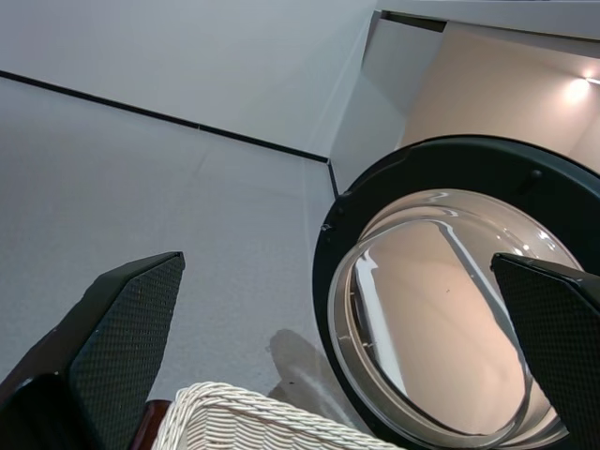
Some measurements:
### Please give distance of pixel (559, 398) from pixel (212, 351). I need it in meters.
0.72 m or so.

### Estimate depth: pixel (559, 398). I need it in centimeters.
About 8 cm.

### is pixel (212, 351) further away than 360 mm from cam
Yes.

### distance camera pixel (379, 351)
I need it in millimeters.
Looks like 427 mm.

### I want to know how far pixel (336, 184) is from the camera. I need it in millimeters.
It's about 1587 mm away.

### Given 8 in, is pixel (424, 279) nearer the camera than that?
No.

